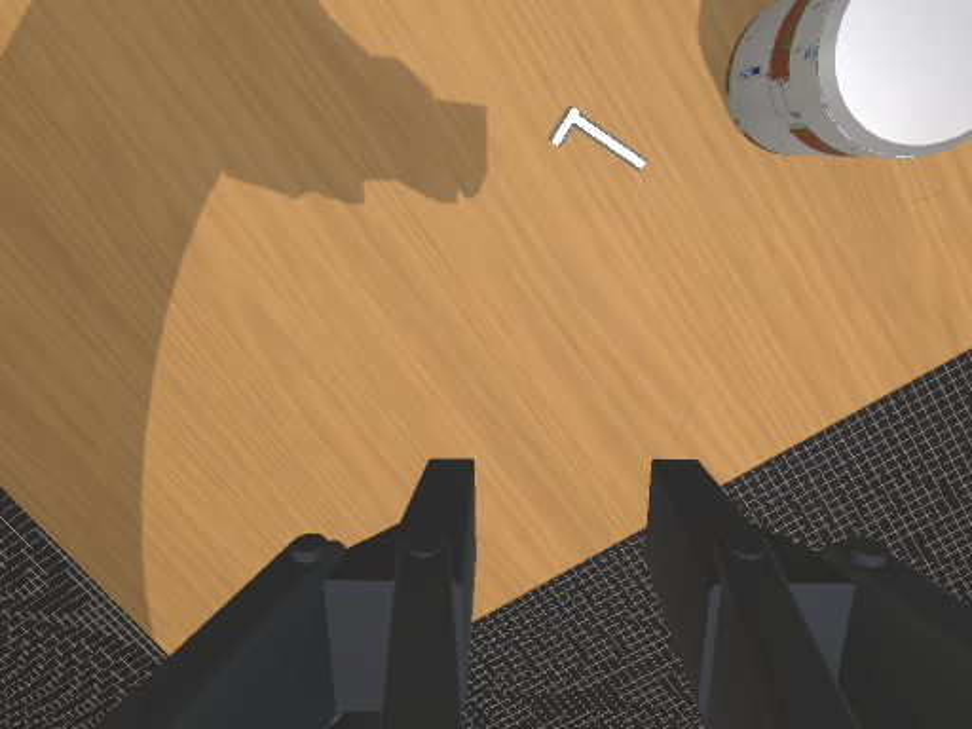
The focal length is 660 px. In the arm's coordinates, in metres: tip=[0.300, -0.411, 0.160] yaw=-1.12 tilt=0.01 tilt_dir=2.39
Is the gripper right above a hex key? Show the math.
Hex key: pixel (597, 135)
Going straight down, the gripper lands at: (526, 269)
Offset right in the image ≈ 0.034 m
Offset up in the image ≈ 0.069 m
Image right, in the arm's axes = (cos(yaw), sin(yaw)) = (cos(-1.12), sin(-1.12)) = (0.436, -0.900)
Image up, in the arm's axes = (-sin(yaw), cos(yaw)) = (0.900, 0.436)
Move = offset right × image right + offset up × image up = 0.034 × (0.436, -0.900) + 0.069 × (0.900, 0.436) = (0.077, -0.001) m
Goal = tip + move = (0.300, -0.411) + (0.077, -0.001) = (0.377, -0.412) m
Distance to move = √(0.077² + (-0.001)²) = 0.077 m
Lined up (within 0.02 m)? 0.077 ≥ 0.02, so no
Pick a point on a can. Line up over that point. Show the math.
Can: pixel (855, 78)
Going straight down, the gripper lands at: (526, 269)
Offset right in the image ≈ 0.109 m
Offset up in the image ≈ 0.085 m
Image right, in the arm's axes = (cos(yaw), sin(yaw)) = (cos(-1.12), sin(-1.12)) = (0.436, -0.900)
Image up, in the arm's axes = (-sin(yaw), cos(yaw)) = (0.900, 0.436)
Move = offset right × image right + offset up × image up = 0.109 × (0.436, -0.900) + 0.085 × (0.900, 0.436) = (0.124, -0.061) m
Goal = tip + move = (0.300, -0.411) + (0.124, -0.061) = (0.424, -0.472) m
Distance to move = √(0.124² + (-0.061)²) = 0.138 m
Lined up to begin with (within 0.02 m)? 0.138 ≥ 0.02, so no
